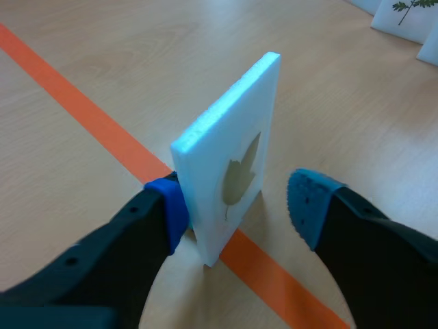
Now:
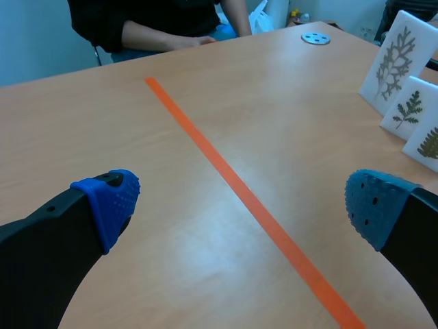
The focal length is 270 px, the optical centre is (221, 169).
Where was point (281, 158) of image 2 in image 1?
hidden
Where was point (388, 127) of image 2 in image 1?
[385, 27]
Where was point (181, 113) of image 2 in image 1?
[40, 61]
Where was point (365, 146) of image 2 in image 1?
[362, 60]
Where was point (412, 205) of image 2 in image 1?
on the gripper
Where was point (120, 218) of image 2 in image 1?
on the gripper
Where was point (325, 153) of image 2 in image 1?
[305, 82]
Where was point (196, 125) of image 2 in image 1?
[70, 78]
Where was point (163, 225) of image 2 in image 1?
out of view
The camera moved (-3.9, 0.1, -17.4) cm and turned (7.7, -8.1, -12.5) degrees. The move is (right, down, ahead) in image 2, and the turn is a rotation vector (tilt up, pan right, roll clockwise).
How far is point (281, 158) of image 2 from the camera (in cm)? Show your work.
In image 1: hidden, so can't triangulate
Estimated depth ≈ 38.3 cm
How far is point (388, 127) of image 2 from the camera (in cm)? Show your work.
In image 1: (385, 27)
Lens distortion: small
With the camera's turn undone = (385, 27) rotated by (-7.7, 8.1, 12.5) degrees = (457, 102)
Parallax in x = 457 - 388 = 69 px
Pixels from centre = 457 - 221 = 236 px
Depth = (focal length × move right - pixels from centre × move ahead) / parallax = (270 × (-3.9) - 236 × (-17.4)) / 69 = (-1053 - (-4106.4)) / 69 = 3053.4 / 69 = 44.3 cm
